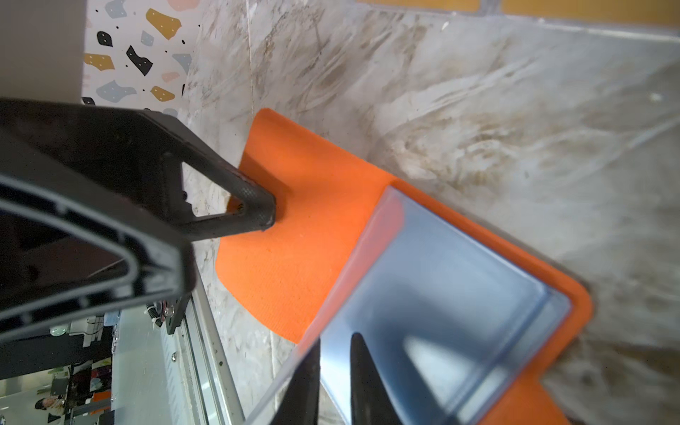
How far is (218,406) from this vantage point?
210mm

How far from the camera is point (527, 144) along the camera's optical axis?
8.2 cm

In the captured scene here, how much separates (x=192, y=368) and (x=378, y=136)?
0.979 ft

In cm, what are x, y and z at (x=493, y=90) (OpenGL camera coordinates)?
(6.1, 4.3, -9.2)

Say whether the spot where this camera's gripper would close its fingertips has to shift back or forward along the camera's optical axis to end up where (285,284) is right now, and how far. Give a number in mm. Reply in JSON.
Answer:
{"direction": "forward", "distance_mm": 32}

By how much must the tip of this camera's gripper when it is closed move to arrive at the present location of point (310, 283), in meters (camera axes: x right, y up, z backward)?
(-0.012, 0.016, -0.026)

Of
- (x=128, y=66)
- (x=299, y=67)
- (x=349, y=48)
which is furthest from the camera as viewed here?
(x=128, y=66)

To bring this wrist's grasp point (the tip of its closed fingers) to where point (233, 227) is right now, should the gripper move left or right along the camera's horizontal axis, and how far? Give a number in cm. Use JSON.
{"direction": "left", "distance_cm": 4.9}

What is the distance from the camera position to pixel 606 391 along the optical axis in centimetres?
6.4

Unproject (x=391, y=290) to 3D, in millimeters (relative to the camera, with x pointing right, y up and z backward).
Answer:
(23, -32, -100)

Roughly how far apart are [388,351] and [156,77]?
0.643m

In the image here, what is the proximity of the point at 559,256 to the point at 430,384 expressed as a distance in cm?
5.9

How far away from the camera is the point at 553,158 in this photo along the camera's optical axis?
0.077 meters

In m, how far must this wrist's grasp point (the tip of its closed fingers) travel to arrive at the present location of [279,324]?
0.048

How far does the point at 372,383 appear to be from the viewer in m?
0.068

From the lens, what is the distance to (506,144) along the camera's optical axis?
8.7cm

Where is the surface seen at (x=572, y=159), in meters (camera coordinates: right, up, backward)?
(0.074, 0.015, -0.074)

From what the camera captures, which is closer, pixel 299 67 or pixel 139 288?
pixel 139 288

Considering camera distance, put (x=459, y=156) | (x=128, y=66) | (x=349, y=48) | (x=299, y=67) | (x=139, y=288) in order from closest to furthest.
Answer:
(x=139, y=288) → (x=459, y=156) → (x=349, y=48) → (x=299, y=67) → (x=128, y=66)

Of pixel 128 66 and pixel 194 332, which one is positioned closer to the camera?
pixel 194 332

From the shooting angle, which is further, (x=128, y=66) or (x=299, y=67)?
(x=128, y=66)

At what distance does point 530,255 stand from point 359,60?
12.9cm

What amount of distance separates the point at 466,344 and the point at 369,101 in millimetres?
116

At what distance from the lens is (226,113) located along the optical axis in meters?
0.290

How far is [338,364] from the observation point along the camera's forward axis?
4.53 inches

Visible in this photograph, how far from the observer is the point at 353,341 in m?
0.087
